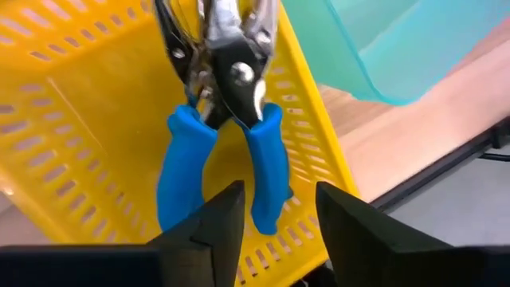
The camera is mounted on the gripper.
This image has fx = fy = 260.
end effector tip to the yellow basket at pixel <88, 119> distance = 109 mm.
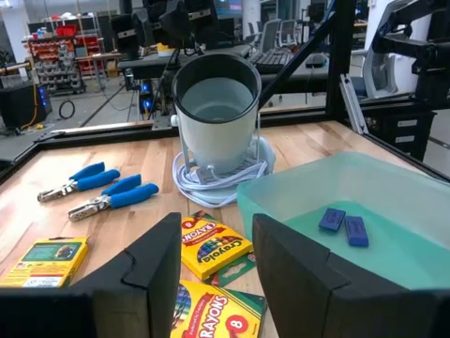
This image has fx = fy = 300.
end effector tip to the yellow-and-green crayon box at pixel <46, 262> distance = 296 mm.
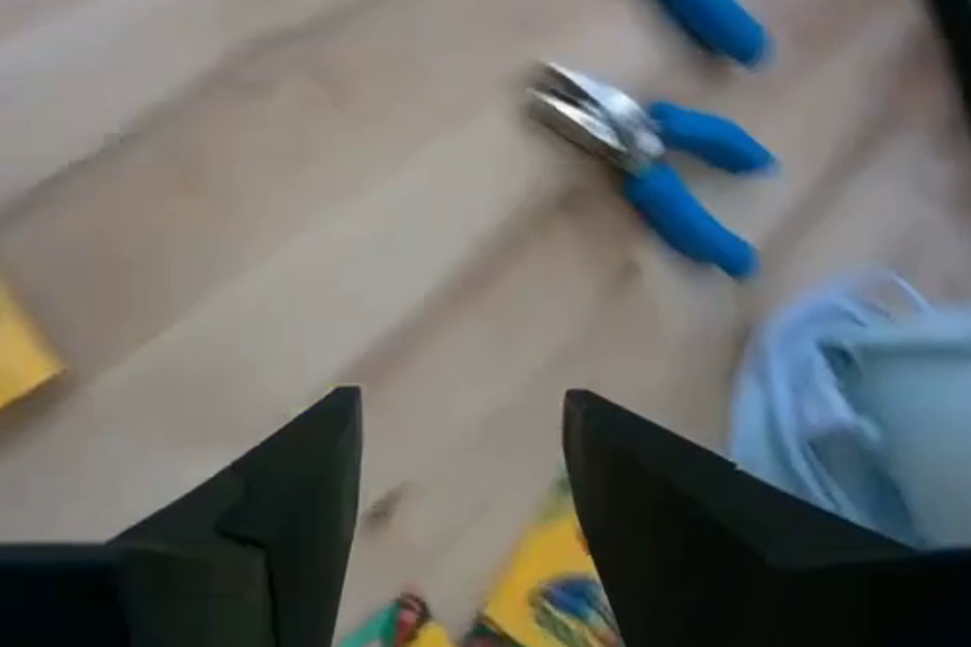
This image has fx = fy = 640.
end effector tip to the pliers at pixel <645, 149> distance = 191 mm.
